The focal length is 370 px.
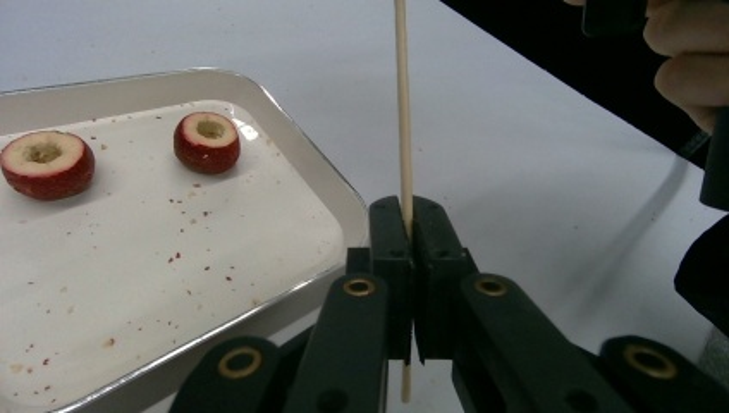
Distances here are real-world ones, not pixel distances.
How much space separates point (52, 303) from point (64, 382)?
3.0 cm

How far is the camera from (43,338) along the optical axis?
0.405 feet

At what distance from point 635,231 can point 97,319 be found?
30.6cm

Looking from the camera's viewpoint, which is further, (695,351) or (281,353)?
(695,351)

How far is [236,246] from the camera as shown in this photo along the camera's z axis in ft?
0.539

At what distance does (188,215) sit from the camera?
0.551ft

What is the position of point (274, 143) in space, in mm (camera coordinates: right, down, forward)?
(-52, -36, 214)

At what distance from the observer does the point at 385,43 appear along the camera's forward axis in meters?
0.348

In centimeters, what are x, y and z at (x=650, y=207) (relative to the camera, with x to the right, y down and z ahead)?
(21.4, 0.0, 27.8)

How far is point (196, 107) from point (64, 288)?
0.121 m

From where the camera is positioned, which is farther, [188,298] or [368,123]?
[368,123]

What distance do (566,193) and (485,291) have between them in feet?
0.752

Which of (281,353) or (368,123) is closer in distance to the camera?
(281,353)

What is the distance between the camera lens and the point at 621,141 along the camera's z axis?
337 millimetres

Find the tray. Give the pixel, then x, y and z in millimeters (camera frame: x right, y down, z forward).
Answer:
(339, 202), at (-13, -2, 188)

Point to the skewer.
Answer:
[399,104]

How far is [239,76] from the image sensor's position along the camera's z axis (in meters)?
0.222

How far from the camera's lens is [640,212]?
0.270 m

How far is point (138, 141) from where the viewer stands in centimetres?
18.9
